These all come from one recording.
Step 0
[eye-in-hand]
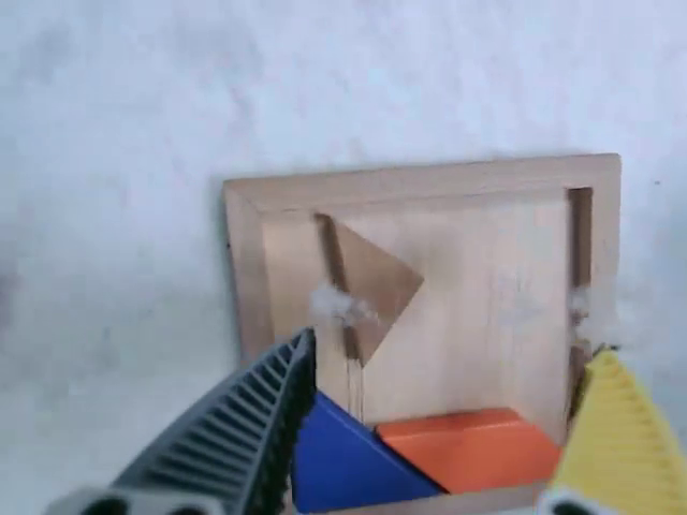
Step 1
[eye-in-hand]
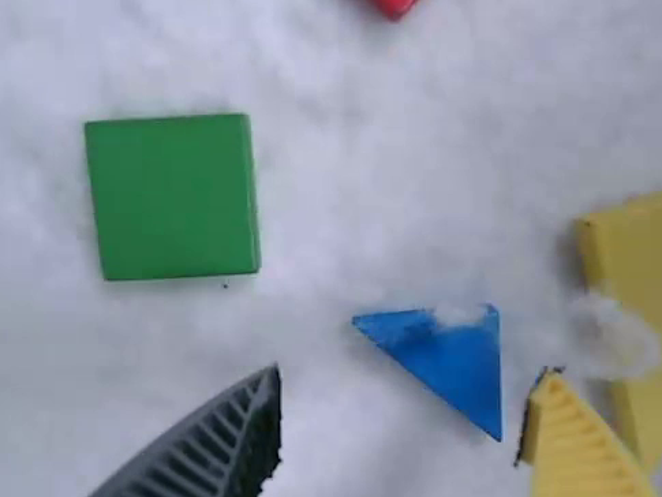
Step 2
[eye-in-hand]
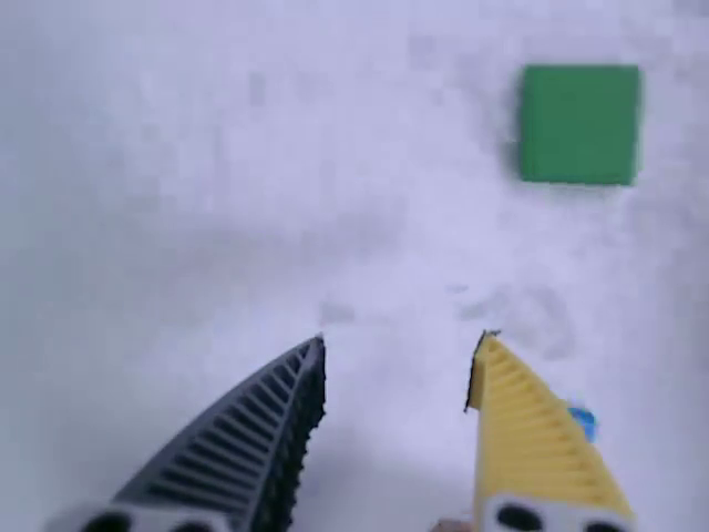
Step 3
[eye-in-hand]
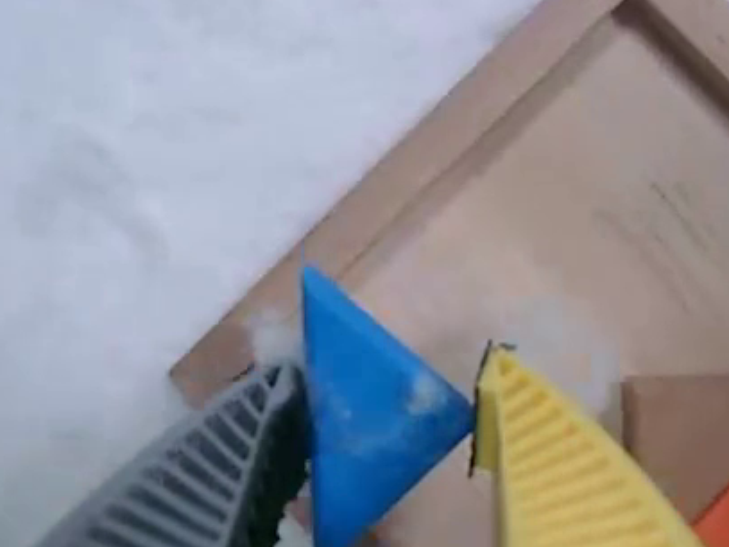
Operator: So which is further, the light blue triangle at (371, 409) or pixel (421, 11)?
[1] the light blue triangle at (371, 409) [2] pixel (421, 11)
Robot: 2
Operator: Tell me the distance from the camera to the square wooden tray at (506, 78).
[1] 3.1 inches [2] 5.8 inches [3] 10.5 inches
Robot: 2
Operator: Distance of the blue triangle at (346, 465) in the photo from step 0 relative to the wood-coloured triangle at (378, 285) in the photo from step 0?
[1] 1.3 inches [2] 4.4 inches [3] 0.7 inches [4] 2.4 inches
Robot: 4
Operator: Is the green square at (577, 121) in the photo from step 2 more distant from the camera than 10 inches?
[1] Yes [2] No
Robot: 2
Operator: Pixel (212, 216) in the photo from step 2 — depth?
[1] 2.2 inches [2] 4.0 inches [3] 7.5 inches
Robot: 3
